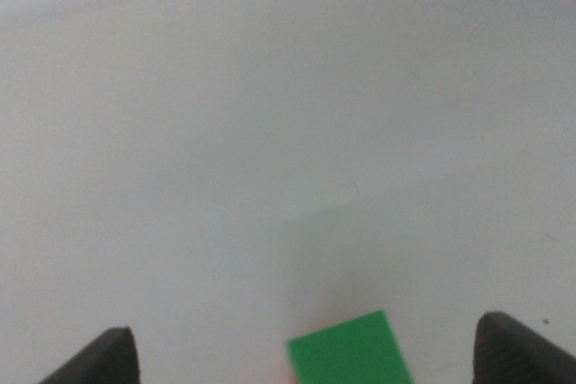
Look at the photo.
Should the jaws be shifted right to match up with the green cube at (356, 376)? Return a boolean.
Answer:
True
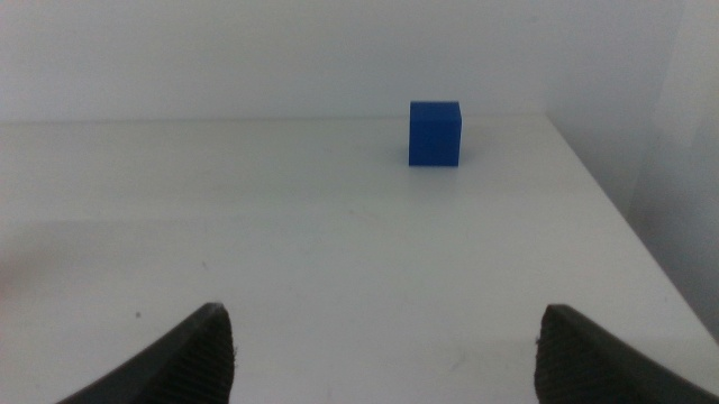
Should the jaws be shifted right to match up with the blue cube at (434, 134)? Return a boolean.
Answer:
True
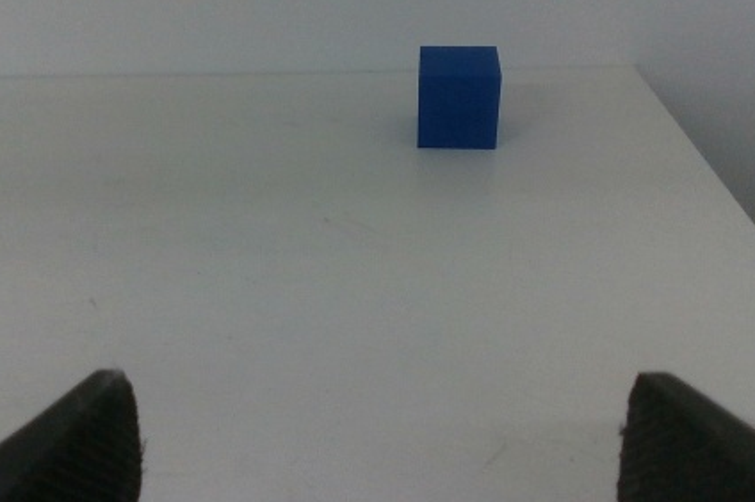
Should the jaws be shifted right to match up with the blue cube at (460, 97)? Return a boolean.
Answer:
True
